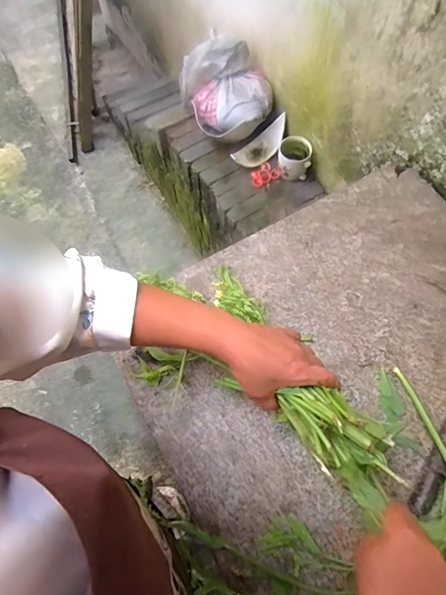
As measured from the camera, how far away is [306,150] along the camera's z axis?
0.992m

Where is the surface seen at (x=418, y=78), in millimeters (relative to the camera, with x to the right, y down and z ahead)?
(313, -350, 643)

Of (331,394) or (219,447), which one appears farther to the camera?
(219,447)

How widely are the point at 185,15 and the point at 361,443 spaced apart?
1.538 metres

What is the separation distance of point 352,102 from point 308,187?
0.829 ft

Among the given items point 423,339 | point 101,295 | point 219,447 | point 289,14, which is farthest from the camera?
point 289,14

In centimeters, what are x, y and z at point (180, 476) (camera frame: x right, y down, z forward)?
(-5.5, 22.8, 51.3)

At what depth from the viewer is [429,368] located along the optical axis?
573 millimetres

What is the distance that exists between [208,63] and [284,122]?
0.232 meters

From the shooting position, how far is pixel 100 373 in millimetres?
1341

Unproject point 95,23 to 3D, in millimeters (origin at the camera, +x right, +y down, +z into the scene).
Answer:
(-633, -1353, 1990)

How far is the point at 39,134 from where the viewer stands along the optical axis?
1768 mm

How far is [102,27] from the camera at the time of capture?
6.563ft

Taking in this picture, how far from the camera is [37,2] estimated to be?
2061 mm

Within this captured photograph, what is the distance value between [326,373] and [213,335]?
0.129 metres

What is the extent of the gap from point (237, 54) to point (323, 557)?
1.028m

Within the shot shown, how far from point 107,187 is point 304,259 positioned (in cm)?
122.6

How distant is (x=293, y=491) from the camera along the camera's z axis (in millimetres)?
507

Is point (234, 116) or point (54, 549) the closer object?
point (54, 549)

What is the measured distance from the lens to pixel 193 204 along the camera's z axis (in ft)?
4.084

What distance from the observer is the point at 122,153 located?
1.684 metres

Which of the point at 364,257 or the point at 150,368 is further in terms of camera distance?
the point at 364,257

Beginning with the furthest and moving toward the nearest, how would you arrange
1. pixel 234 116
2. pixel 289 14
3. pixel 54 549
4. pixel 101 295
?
pixel 234 116
pixel 289 14
pixel 101 295
pixel 54 549
